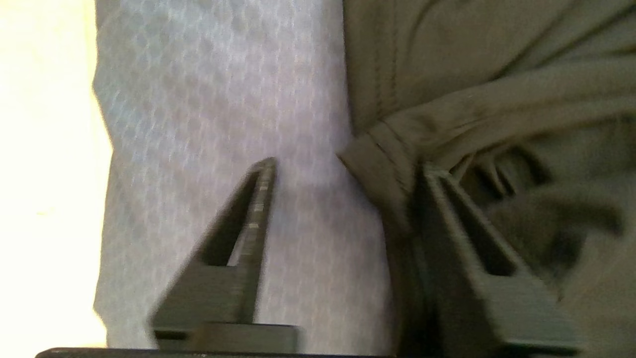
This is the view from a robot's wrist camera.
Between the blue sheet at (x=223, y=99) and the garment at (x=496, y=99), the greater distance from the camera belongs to the blue sheet.
